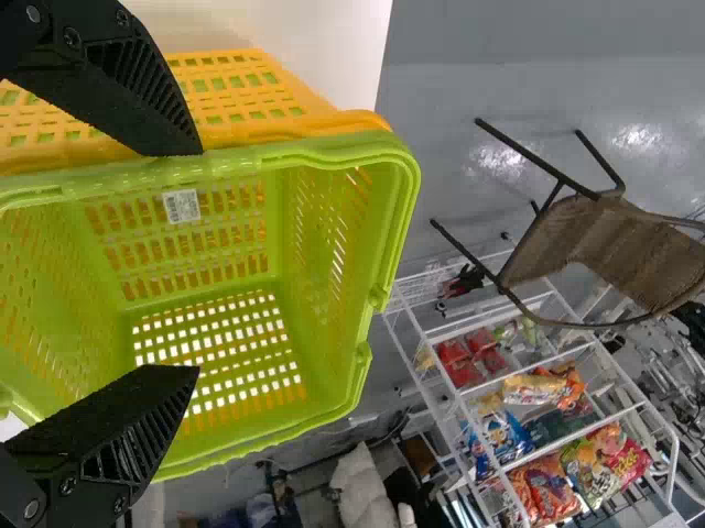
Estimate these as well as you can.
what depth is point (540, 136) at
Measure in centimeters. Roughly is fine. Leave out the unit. 172
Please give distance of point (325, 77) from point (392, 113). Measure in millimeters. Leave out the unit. 1022
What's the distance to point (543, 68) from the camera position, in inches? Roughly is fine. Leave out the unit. 58
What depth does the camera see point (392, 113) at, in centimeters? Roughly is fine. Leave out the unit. 138
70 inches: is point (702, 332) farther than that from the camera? Yes.
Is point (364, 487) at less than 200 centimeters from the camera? No.
